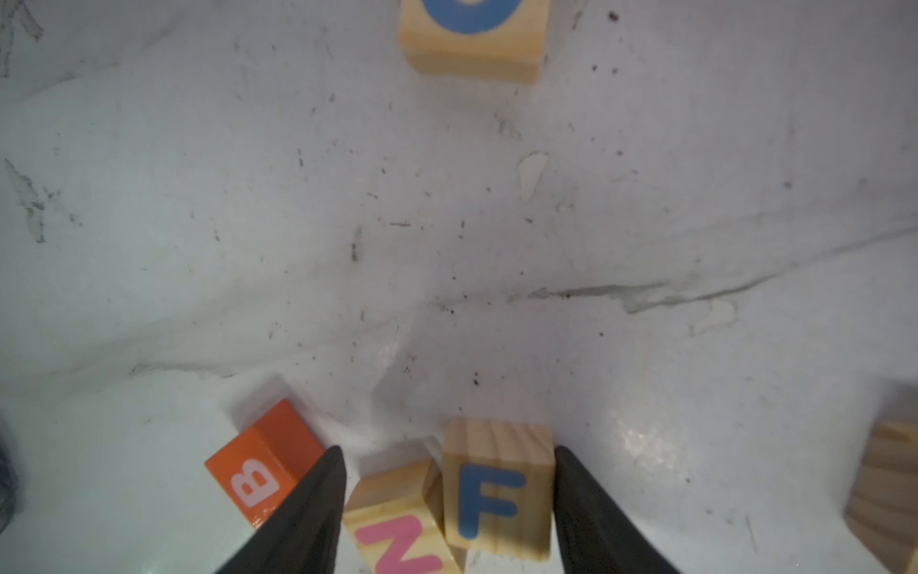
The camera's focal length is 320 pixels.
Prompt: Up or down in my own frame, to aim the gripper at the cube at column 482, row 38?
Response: Up.

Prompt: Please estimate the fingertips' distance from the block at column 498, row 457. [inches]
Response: Approx. 0.7 inches.

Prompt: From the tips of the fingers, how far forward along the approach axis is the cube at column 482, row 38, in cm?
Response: Approx. 1.5 centimetres.

